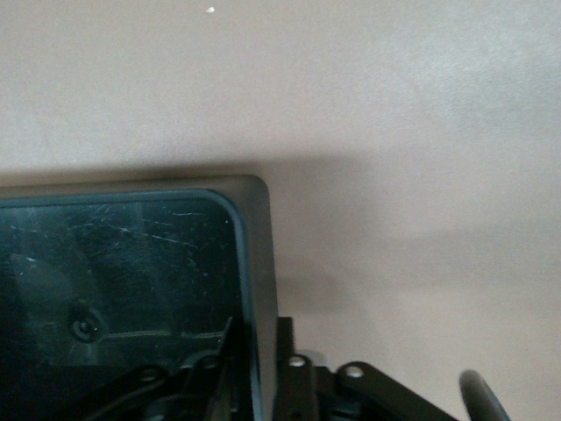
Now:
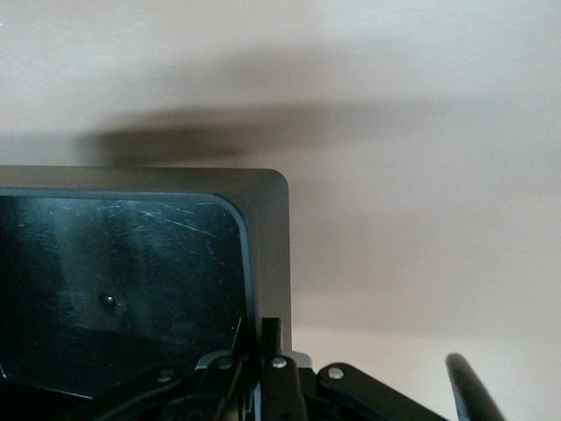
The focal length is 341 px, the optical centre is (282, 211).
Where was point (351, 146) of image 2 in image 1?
out of view
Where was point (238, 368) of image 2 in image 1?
on the gripper
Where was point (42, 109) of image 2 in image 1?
[241, 143]
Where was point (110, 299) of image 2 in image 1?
moved
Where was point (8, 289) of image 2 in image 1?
out of view
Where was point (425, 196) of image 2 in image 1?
out of view
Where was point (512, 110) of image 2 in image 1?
out of view
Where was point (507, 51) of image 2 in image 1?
out of view
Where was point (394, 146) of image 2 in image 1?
out of view
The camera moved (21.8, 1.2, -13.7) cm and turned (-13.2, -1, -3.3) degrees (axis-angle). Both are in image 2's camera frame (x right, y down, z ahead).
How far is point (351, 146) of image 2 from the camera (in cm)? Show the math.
Same point in image 1: out of view, so can't triangulate
Depth by eye ≈ 29.9 cm
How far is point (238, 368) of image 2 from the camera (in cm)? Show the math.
Same point in image 1: it moves with the camera, so can't triangulate
Depth by eye ≈ 11.5 cm
